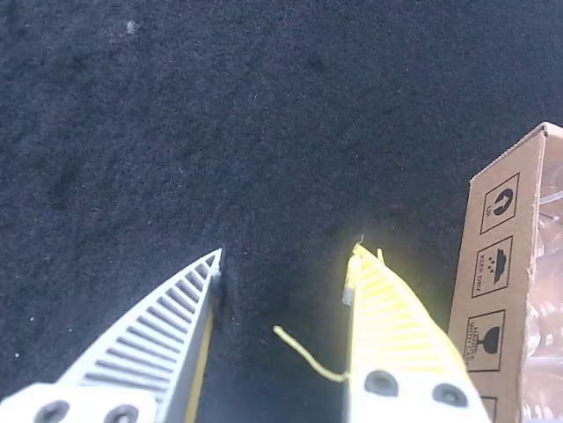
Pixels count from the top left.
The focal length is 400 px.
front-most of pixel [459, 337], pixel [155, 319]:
pixel [155, 319]
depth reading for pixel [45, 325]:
15.9 centimetres
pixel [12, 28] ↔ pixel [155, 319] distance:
20.4 centimetres
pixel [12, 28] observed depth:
21.2 centimetres
